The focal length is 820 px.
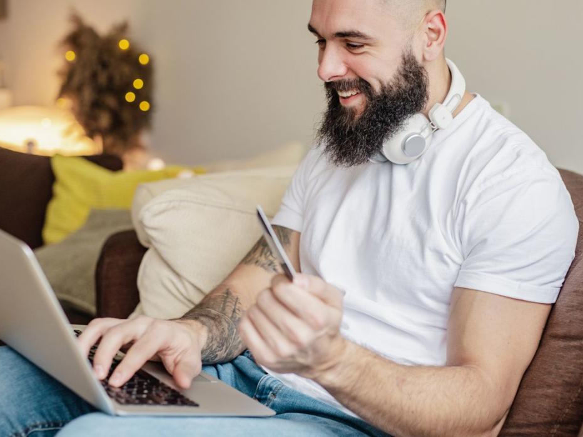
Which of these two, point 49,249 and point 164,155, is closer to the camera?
point 49,249

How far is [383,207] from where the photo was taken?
1283 millimetres

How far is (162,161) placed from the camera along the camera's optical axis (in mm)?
3373

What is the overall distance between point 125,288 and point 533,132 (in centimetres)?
99

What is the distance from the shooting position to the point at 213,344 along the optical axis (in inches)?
50.6

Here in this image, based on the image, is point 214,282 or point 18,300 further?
point 214,282

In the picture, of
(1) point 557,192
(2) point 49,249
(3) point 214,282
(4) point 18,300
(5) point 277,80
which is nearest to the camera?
(4) point 18,300

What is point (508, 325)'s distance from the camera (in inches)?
41.6

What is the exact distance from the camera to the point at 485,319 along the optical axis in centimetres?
106

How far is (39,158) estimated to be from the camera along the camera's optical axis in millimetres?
2849

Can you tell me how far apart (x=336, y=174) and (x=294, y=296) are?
656 mm

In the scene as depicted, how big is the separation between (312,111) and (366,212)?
1.34 m

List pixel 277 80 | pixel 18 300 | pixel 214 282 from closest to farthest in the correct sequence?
pixel 18 300 → pixel 214 282 → pixel 277 80

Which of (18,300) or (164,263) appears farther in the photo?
(164,263)

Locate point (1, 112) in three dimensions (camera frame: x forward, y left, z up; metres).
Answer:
(4.25, 1.49, 0.54)

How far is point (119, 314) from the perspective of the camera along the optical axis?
1762 millimetres

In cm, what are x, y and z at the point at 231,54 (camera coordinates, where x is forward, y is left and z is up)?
(302, 22, 60)

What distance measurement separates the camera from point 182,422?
94 centimetres

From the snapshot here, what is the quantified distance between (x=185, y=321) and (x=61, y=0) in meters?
3.35

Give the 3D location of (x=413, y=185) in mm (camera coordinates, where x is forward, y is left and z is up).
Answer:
(1255, -189, 51)

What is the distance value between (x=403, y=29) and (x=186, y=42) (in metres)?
2.11

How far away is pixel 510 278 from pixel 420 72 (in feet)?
1.32

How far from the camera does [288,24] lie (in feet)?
8.88
